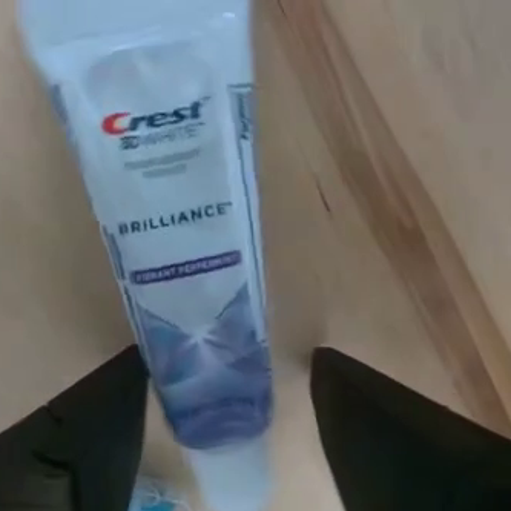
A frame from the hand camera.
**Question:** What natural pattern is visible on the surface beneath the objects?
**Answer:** Wood grain with darker streaks

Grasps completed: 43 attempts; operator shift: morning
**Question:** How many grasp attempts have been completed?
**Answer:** 43 attempts

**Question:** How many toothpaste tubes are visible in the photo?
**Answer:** There is one toothpaste tube visible.

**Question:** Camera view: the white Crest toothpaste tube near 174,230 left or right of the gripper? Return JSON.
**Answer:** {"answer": "left"}

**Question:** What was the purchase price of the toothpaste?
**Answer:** The price of the toothpaste cannot be determined from the photo.

